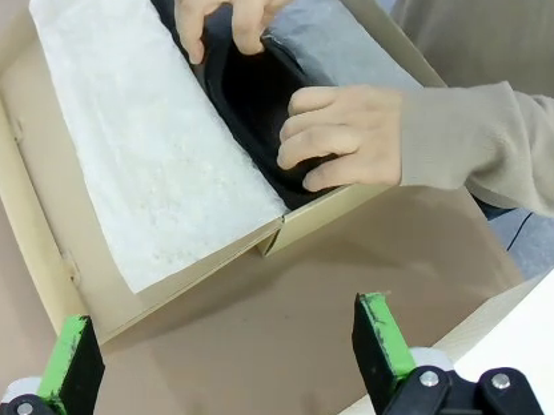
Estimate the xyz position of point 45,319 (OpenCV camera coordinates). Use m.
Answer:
(-0.230, 0.116, 0.442)

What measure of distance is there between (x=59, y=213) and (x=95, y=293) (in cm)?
9.7

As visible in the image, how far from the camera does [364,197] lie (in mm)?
473

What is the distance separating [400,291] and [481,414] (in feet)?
1.268

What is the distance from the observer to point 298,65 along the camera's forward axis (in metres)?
0.457

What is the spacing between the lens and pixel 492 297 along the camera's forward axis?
46.2 cm

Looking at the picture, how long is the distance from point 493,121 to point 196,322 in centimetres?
31.6

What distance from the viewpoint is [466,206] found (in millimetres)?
498

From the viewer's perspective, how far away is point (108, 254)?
0.453m

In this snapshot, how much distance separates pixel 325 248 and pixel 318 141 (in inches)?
6.72

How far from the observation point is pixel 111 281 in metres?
0.445

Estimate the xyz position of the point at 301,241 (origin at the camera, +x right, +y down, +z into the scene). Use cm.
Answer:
(2.5, 3.4, 48.3)

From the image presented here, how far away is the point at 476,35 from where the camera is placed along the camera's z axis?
477 millimetres

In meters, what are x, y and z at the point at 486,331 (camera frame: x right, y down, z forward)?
(0.151, 0.089, 0.320)

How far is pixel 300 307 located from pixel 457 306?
159 mm

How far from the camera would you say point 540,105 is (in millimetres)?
334

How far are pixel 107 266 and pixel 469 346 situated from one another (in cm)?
33.2

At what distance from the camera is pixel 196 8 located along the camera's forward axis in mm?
347
